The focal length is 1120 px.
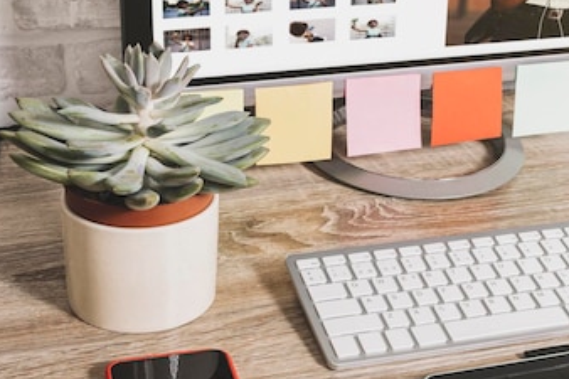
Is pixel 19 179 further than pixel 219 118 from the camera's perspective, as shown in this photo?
Yes

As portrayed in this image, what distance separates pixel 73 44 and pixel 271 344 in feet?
1.58

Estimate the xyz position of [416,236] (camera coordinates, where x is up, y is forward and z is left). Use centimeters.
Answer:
(-4, 97, -11)

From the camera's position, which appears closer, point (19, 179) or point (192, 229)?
point (192, 229)

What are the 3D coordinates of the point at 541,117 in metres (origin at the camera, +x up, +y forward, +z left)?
(0.07, 1.09, -0.25)

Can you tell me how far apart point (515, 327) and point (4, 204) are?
0.47 m

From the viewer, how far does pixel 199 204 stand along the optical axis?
832 millimetres

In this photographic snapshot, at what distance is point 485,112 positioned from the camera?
107 cm

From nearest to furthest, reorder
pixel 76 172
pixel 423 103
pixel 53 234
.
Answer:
1. pixel 76 172
2. pixel 53 234
3. pixel 423 103

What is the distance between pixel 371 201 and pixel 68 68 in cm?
36

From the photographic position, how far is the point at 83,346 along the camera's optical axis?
2.69 feet

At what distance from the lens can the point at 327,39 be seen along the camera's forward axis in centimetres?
98

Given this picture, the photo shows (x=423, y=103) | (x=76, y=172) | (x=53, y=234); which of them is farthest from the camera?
(x=423, y=103)

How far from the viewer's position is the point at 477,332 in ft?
2.68

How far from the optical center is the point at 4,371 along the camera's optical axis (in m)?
0.79

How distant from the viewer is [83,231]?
0.81 meters

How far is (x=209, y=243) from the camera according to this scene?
2.77 ft

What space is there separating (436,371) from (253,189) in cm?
32

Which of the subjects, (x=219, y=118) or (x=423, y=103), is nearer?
(x=219, y=118)

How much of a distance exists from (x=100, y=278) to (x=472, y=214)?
1.17 ft

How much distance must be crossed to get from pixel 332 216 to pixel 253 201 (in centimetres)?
8

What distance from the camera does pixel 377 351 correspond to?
798 mm

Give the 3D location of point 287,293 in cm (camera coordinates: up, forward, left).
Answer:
(-8, 88, 0)
